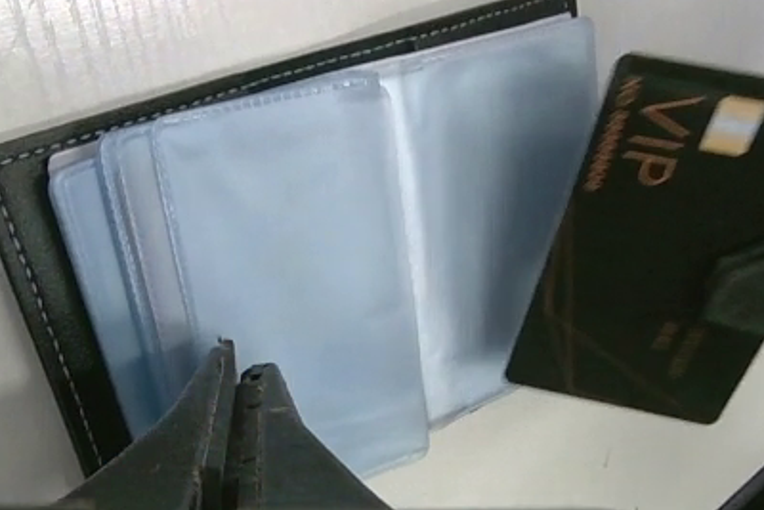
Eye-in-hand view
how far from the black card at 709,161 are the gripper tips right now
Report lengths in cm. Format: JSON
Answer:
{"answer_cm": 10.4}
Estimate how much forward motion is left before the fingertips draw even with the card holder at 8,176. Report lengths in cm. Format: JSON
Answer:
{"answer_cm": 1.8}
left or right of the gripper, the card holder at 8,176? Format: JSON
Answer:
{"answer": "left"}
